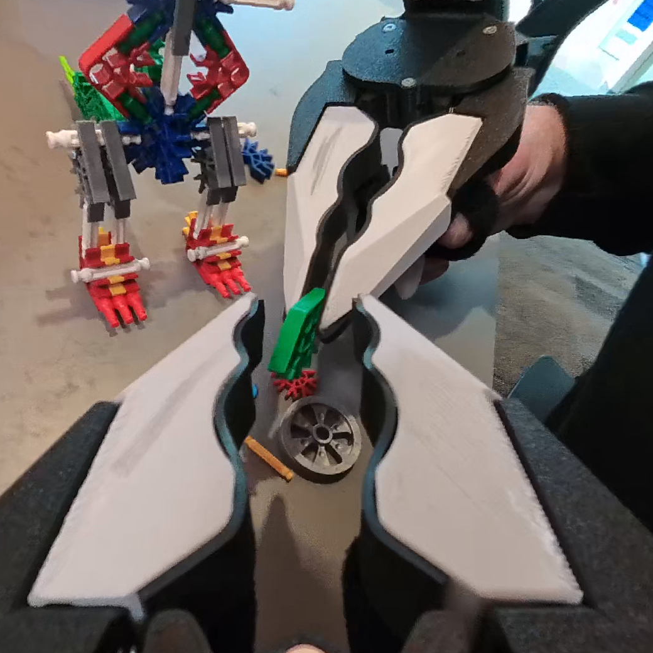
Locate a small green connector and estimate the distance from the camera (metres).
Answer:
[296,334], 0.157 metres

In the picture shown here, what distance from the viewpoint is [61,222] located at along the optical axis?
24.6cm

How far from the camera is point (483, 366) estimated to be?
0.300 metres

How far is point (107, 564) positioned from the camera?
0.208 feet

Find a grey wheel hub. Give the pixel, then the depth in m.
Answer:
[321,438], 0.229 m

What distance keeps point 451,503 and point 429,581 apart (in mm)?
12

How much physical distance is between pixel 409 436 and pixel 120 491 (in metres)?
0.047

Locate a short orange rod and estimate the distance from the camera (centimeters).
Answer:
(269, 458), 21.2 centimeters

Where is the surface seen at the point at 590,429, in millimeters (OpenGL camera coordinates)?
(113, -46, -220)

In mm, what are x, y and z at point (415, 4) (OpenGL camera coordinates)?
(38, 140, -232)

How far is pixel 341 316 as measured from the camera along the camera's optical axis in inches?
6.69

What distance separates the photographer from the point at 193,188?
0.294m

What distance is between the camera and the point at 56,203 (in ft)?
0.825

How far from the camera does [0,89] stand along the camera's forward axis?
0.923 feet

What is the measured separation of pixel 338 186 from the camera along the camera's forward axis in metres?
0.190
